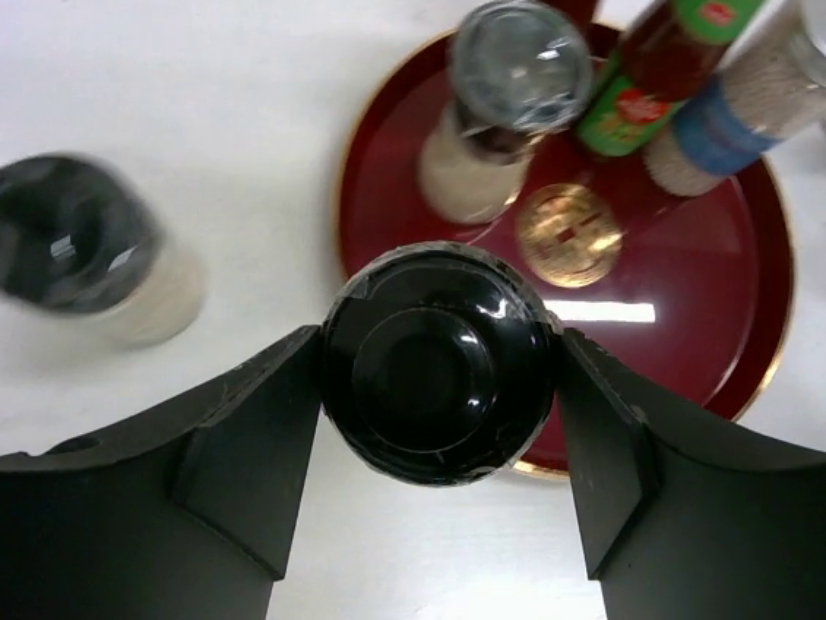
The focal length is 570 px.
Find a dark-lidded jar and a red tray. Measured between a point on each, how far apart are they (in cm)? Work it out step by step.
Dark-lidded jar: pixel (436, 358), depth ≈ 12.6 cm
Red tray: pixel (731, 315), depth ≈ 37.9 cm
Gap in the image plane ≈ 18.8 cm
Depth gap = 37.9 − 12.6 = 25.3 cm
Distance = √(gap in the image plane² + depth gap²) = √(18.8² + 25.3²) = 31.5 cm
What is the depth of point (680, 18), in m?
0.267
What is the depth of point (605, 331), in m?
0.361
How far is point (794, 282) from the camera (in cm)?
36.9
